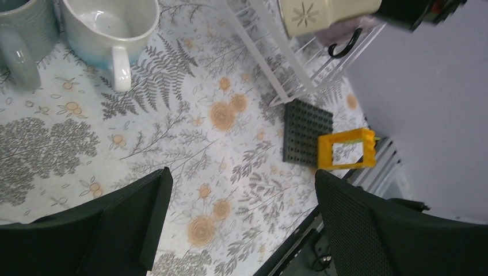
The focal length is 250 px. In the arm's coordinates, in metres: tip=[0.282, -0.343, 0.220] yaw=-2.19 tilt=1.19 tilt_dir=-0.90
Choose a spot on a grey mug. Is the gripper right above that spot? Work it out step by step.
Grey mug: pixel (29, 31)
Where the gripper would land: (150, 185)
Offset right in the image ≈ -0.133 m
Offset up in the image ≈ 0.130 m
Image right, in the arm's axes = (cos(yaw), sin(yaw)) = (cos(-2.19), sin(-2.19)) = (-0.580, -0.814)
Image up, in the arm's axes = (-sin(yaw), cos(yaw)) = (0.814, -0.580)
Move = offset right × image right + offset up × image up = -0.133 × (-0.580, -0.814) + 0.130 × (0.814, -0.580) = (0.183, 0.033) m
New position = tip + move = (0.282, -0.343) + (0.183, 0.033) = (0.465, -0.310) m
Distance to move = √(0.183² + 0.033²) = 0.186 m
Lined up (within 0.02 m)? 0.186 ≥ 0.02, so no
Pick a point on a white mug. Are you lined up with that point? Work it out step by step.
White mug: pixel (109, 25)
Where the gripper would land: (150, 185)
Offset right in the image ≈ -0.071 m
Offset up in the image ≈ 0.200 m
Image right, in the arm's axes = (cos(yaw), sin(yaw)) = (cos(-2.19), sin(-2.19)) = (-0.580, -0.814)
Image up, in the arm's axes = (-sin(yaw), cos(yaw)) = (0.814, -0.580)
Move = offset right × image right + offset up × image up = -0.071 × (-0.580, -0.814) + 0.200 × (0.814, -0.580) = (0.204, -0.058) m
New position = tip + move = (0.282, -0.343) + (0.204, -0.058) = (0.486, -0.401) m
Distance to move = √(0.204² + (-0.058)²) = 0.212 m
Lined up (within 0.02 m)? 0.212 ≥ 0.02, so no
